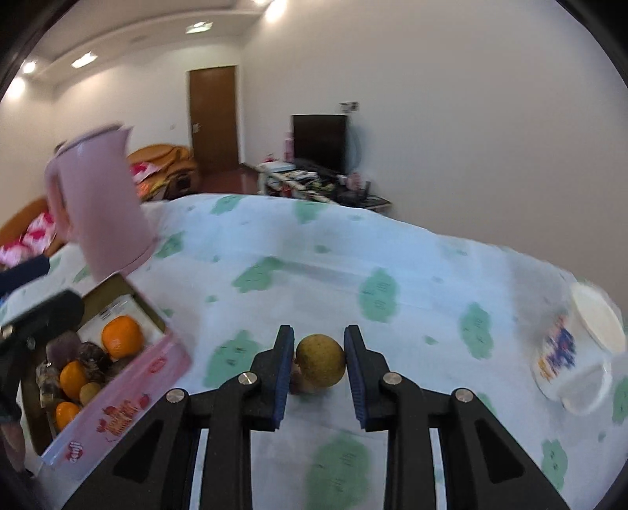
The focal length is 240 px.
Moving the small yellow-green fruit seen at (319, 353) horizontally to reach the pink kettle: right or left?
Left.

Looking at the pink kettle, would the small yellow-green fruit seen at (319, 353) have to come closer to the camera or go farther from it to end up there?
Farther.

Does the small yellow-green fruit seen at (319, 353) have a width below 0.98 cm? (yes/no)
No.

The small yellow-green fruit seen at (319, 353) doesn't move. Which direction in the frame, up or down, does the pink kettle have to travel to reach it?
Down.

